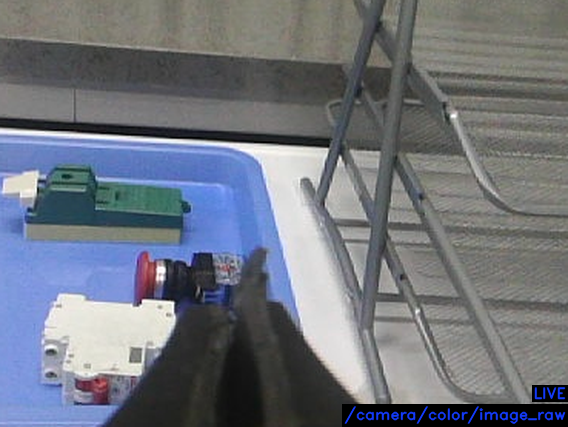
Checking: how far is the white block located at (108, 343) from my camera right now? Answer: ~426 millimetres
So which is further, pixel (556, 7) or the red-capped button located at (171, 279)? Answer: pixel (556, 7)
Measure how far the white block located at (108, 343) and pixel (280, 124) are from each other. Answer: ~349 millimetres
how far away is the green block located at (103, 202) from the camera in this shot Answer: ~545 millimetres
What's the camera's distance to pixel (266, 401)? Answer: ~84 millimetres
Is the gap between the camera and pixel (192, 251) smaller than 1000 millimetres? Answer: yes
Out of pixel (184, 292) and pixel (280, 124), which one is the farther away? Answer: pixel (280, 124)
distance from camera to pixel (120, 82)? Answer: ~672 millimetres
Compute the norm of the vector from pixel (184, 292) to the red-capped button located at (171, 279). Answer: ~12 millimetres
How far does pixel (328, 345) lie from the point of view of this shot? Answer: ~511 millimetres
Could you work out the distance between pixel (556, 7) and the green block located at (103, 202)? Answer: ~408 millimetres
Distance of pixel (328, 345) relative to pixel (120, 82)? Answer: ~315 millimetres
